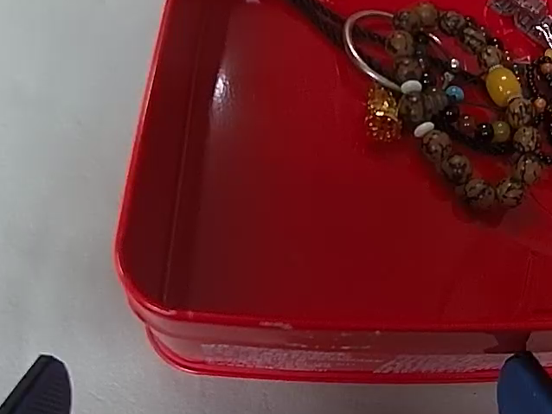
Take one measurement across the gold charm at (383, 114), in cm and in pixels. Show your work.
True size ≈ 2.0 cm
Edge pixels: (383, 88), (383, 142)
Apparent size = 142 - 88 = 54 px
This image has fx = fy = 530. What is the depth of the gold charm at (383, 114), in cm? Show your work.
Distance = focal length · true size / apparent size = 530 · 2.0 / 54 = 19.6 cm
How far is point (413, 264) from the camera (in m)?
0.171
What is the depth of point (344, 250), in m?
0.171
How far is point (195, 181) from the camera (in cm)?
17.5
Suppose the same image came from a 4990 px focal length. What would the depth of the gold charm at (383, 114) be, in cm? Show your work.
Distance = focal length · true size / apparent size = 4990 · 2.0 / 54 = 184.8 cm
